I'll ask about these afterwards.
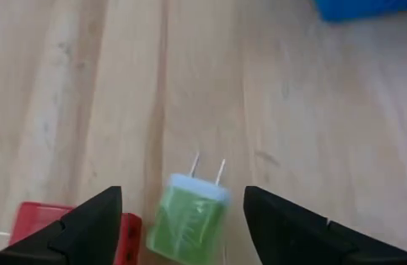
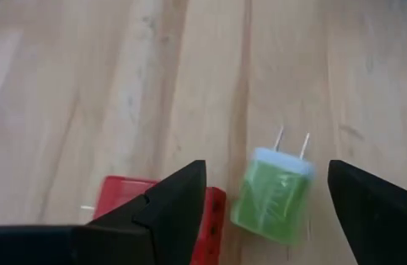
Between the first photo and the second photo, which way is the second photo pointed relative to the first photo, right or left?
Left
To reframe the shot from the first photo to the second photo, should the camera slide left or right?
Left
